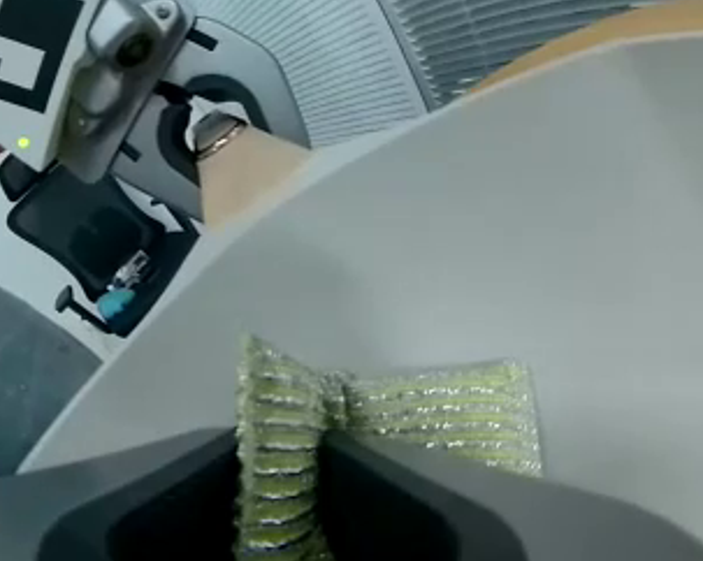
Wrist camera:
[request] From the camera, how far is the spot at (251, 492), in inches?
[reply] 3.3
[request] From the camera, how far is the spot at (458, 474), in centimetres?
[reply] 7.8
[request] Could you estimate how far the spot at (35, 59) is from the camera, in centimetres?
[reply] 9.4
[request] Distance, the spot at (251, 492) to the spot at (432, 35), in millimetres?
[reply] 830
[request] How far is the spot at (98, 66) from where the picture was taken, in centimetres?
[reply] 11.7
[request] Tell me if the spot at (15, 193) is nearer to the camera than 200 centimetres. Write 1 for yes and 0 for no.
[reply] 1
